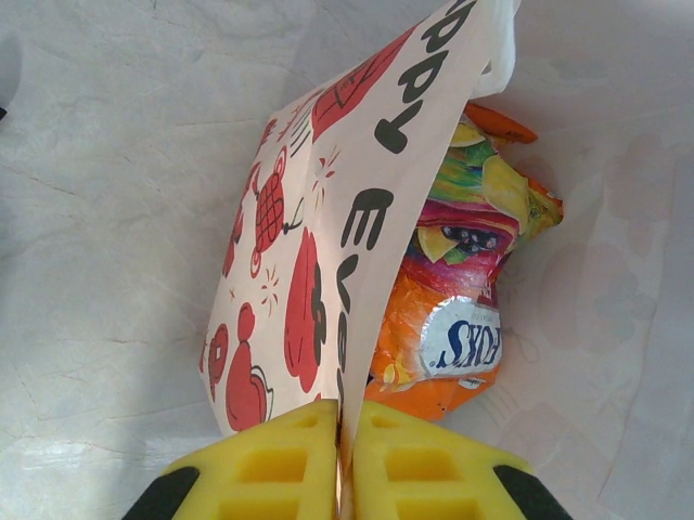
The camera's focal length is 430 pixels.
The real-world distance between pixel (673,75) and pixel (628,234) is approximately 6.3 cm.
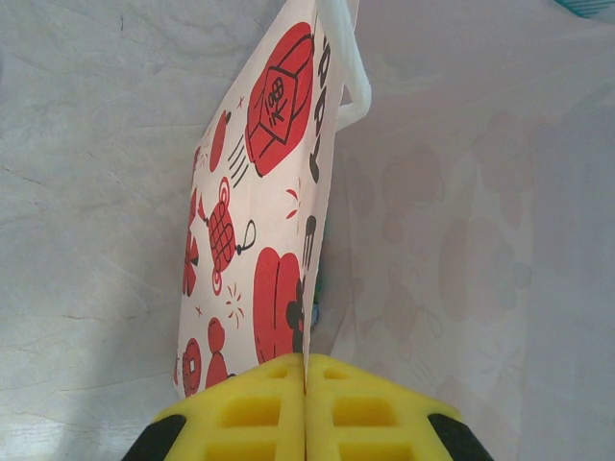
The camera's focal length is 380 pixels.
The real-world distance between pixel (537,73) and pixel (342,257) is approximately 31.1 cm.
